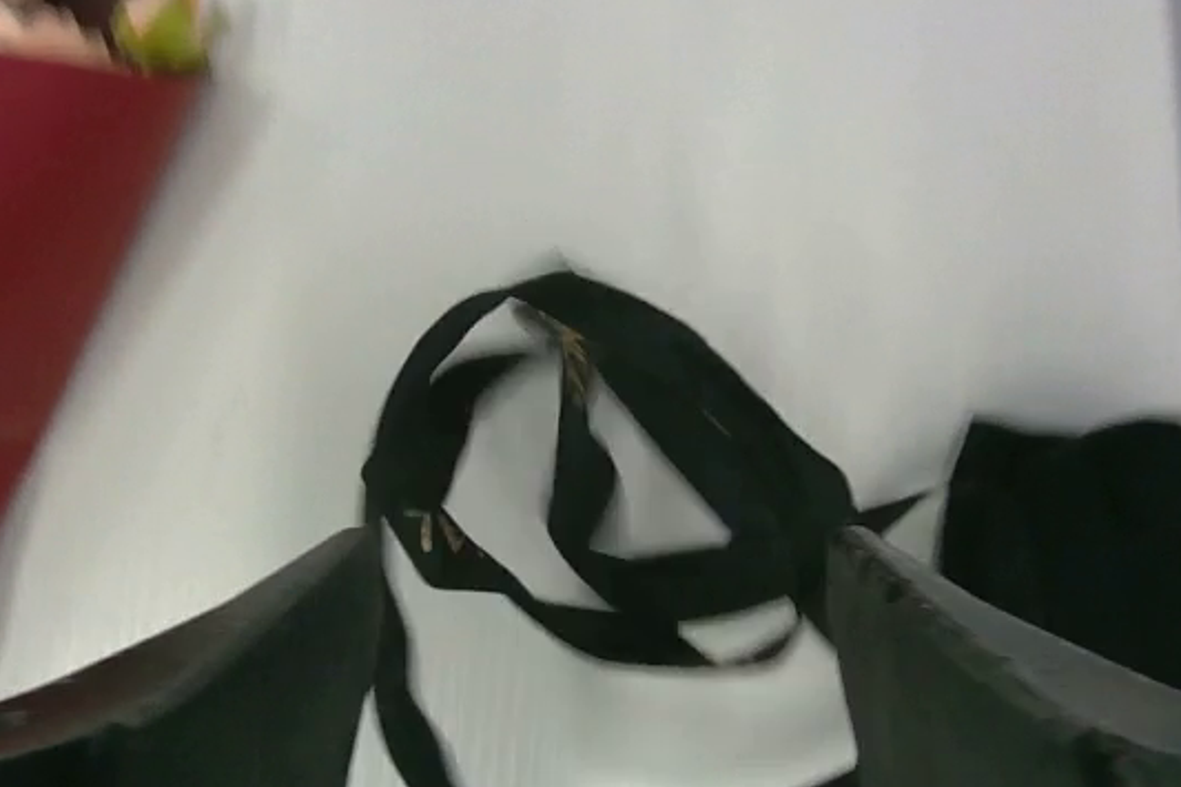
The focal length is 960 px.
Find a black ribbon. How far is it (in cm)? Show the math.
Location: (776, 491)
Edge pixels: (413, 352), (800, 629)
Size in pixels = √((800 - 413)² + (629 - 352)²) = 476 px
True size ≈ 15.3 cm
Distance from the camera = focal length · true size / size in pixels = 960 · 15.3 / 476 = 30.9 cm
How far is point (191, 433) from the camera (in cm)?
30.0
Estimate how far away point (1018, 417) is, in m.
0.33
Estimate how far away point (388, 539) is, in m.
0.30
